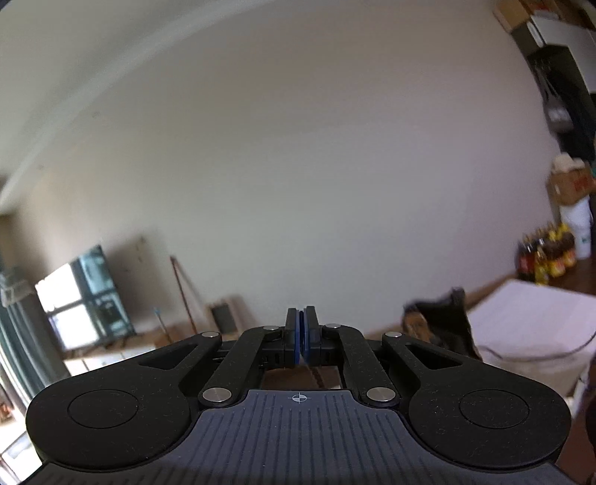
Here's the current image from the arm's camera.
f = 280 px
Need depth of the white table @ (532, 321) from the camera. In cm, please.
44.5 centimetres
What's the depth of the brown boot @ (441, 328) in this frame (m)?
0.458 metres
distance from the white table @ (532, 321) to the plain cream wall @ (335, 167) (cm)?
141.8 centimetres
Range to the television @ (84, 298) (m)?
1.811 metres
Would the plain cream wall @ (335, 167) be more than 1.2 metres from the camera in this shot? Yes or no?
yes
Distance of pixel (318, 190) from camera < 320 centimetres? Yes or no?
yes
